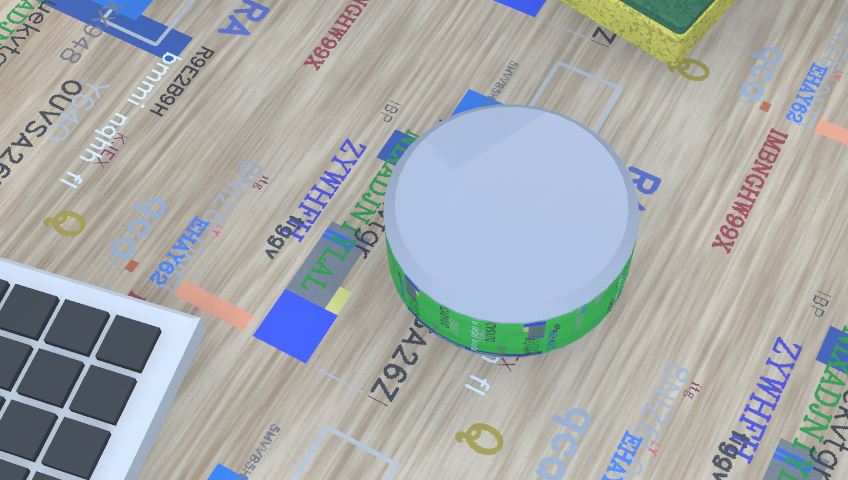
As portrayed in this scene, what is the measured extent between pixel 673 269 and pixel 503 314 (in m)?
0.08

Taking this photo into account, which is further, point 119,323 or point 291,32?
point 291,32

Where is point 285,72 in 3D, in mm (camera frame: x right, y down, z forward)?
(-54, -65, 471)

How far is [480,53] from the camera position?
47.3cm

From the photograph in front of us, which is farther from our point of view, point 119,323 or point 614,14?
point 614,14

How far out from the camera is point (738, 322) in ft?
1.35

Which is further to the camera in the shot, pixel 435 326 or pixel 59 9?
pixel 59 9

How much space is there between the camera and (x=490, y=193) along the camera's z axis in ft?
1.31

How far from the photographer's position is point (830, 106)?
1.495 ft

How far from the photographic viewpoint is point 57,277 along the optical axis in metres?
0.41

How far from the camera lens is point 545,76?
0.47m

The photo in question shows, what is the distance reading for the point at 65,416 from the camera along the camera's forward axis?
38.7 centimetres

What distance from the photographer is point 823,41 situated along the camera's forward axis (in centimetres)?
47.1

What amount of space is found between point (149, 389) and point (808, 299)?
0.23 meters

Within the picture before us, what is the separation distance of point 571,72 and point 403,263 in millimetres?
123

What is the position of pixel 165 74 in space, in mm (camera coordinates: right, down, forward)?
(-101, -65, 472)

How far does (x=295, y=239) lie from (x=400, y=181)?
0.173ft
